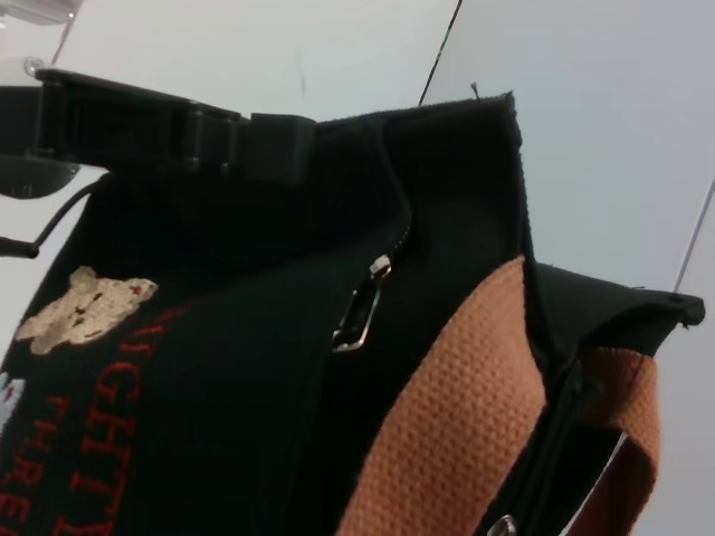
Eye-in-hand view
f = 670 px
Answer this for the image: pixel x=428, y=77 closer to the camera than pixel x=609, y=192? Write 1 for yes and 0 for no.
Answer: 0
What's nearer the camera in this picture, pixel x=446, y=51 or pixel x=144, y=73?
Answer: pixel x=144, y=73
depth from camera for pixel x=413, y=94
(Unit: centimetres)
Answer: about 78.5 centimetres
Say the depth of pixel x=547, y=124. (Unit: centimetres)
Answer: about 67.1 centimetres
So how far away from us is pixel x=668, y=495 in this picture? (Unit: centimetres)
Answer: about 48.9 centimetres
